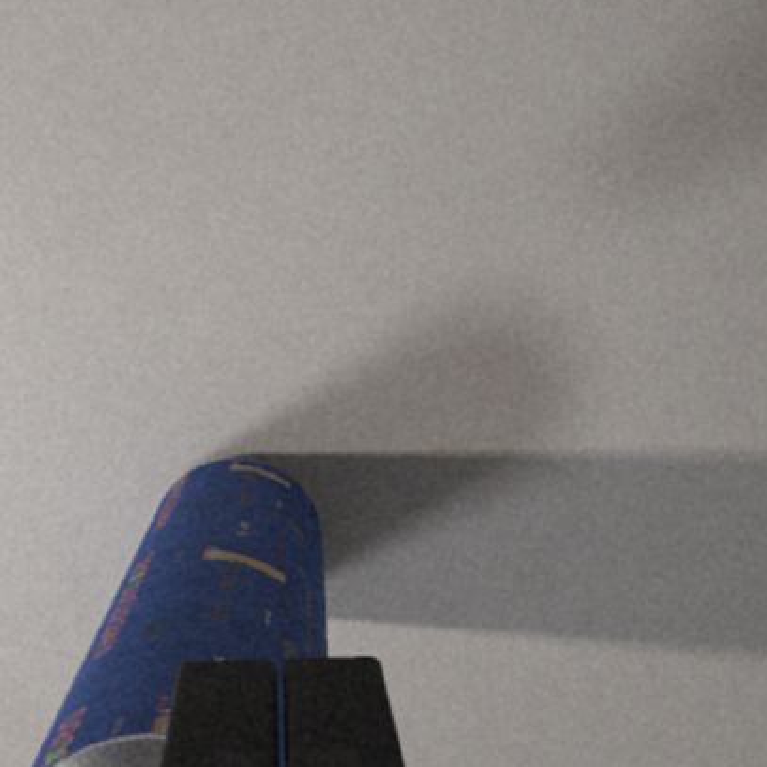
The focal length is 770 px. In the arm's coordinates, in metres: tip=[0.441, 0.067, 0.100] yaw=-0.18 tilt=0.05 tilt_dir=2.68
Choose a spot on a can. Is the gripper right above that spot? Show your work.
Can: at (170, 611)
Spot straight below the gripper: (297, 372)
Gap right in the picture ≈ -0.024 m
Gap up in the picture ≈ -0.027 m
Picture right, in the arm's axes = (cos(yaw), sin(yaw)) = (cos(-0.18), sin(-0.18)) = (0.984, -0.179)
Picture up, in the arm's axes = (-sin(yaw), cos(yaw)) = (0.179, 0.984)
Move = gap right * picture right + gap up * picture up = -0.024 * (0.984, -0.179) + (-0.027) * (0.179, 0.984) = (-0.028, -0.022) m
New position = tip + move = (0.441, 0.067) + (-0.028, -0.022) = (0.413, 0.045) m
Length of the move = sqrt((-0.028)^2 + (-0.022)^2) = 0.036 m
Lined up (within 0.02 m)? 0.036 >= 0.02, so no
